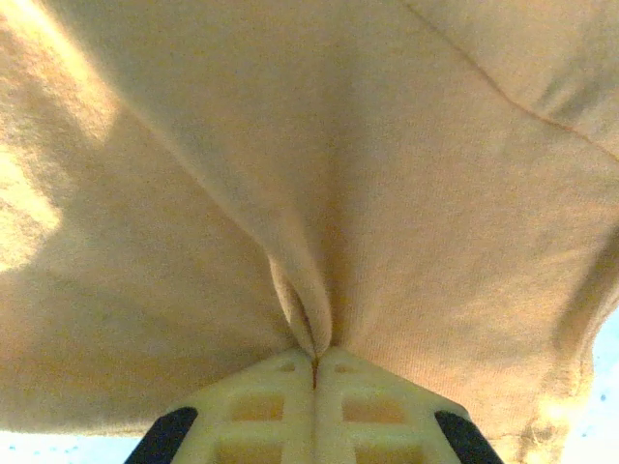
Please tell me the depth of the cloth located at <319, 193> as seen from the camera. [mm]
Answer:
The range from the camera to the cloth located at <319, 193> is 80 mm.
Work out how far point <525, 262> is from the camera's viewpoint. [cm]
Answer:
Relative to the camera, point <525, 262> sits at a depth of 8.5 cm.
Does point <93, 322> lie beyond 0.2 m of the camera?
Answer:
No.
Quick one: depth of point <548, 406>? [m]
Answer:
The z-distance from the camera to point <548, 406> is 0.095 m.
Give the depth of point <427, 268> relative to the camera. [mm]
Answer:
The z-distance from the camera to point <427, 268> is 84 mm.
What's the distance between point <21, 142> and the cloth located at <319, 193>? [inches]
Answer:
Measured in 3D, the distance from point <21, 142> to the cloth located at <319, 193> is 2.4 in.
